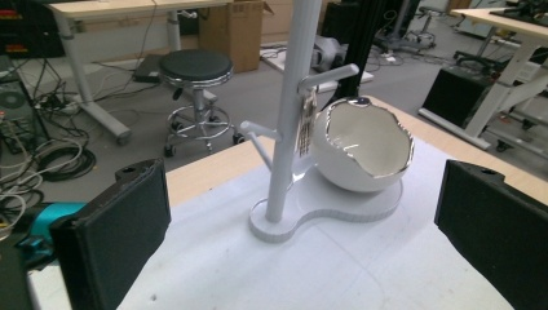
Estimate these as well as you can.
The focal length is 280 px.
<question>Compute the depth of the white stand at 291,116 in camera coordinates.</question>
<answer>Approximately 24.4 cm.</answer>
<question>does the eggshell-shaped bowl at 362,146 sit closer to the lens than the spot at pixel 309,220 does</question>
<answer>No.</answer>
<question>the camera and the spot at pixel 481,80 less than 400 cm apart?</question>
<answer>Yes.</answer>
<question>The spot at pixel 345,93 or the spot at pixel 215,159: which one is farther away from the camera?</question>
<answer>The spot at pixel 345,93.</answer>
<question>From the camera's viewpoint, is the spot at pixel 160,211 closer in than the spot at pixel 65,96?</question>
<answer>Yes.</answer>
